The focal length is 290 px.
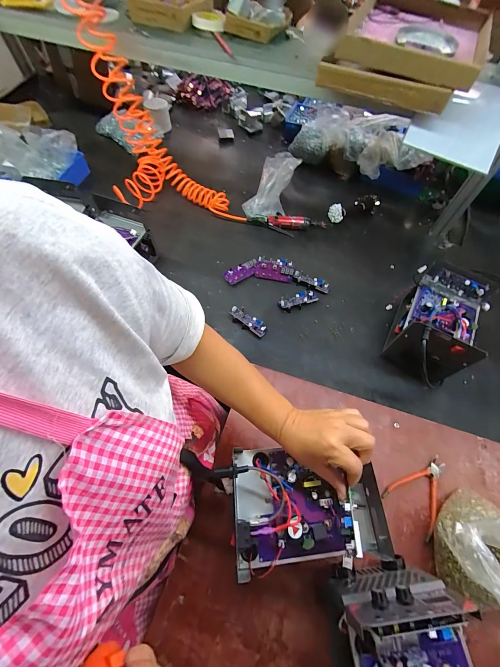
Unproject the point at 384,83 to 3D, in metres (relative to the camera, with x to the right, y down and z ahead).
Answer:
(0.299, -0.553, 0.575)

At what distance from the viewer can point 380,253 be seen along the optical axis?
0.919m

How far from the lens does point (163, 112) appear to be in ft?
3.624

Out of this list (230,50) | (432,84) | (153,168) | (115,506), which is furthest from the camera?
(153,168)

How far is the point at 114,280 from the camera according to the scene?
0.768 ft

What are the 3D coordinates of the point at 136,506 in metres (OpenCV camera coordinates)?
(-0.092, 0.141, 0.251)

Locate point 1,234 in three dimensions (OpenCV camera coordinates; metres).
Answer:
(-0.143, -0.058, 0.168)

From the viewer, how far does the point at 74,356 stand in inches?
8.07

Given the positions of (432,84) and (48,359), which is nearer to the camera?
(48,359)

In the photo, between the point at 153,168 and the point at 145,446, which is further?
the point at 153,168

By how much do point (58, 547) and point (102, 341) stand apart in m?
0.139

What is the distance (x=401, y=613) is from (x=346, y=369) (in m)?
0.446

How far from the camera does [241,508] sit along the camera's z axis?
1.500 ft

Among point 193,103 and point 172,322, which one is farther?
point 193,103

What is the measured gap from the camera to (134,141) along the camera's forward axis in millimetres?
910

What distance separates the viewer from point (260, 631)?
0.494 metres

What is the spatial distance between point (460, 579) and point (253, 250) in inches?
34.14

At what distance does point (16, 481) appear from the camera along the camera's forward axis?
18.5 cm

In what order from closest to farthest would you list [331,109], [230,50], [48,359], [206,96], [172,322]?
[48,359], [172,322], [230,50], [331,109], [206,96]

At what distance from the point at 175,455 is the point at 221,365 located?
0.533 ft

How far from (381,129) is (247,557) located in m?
1.270

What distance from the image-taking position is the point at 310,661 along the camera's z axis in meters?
0.477

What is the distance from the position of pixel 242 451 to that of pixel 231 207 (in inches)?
32.54
